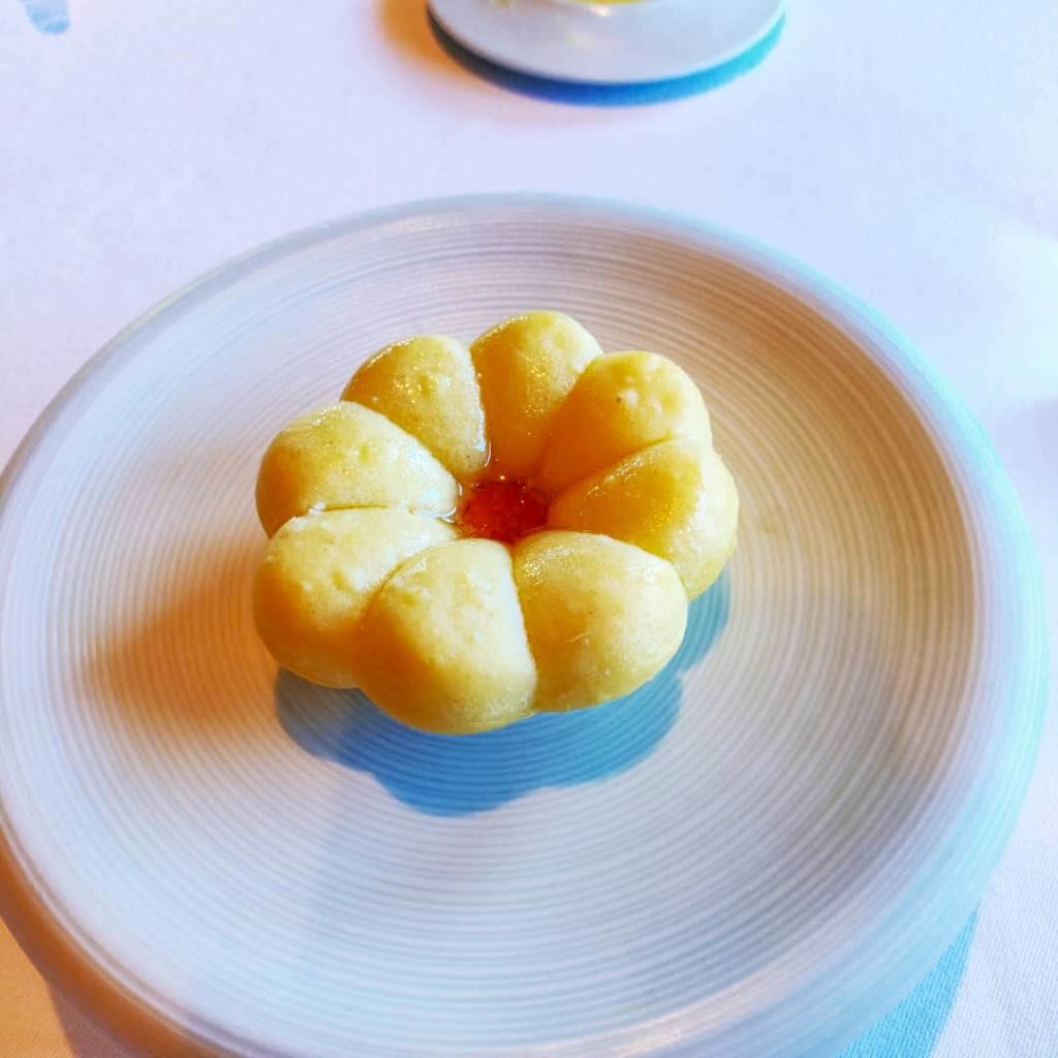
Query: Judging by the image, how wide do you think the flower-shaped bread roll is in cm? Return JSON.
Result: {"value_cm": 8.2}
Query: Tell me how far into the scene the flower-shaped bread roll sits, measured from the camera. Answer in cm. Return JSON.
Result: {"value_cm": 29.0}
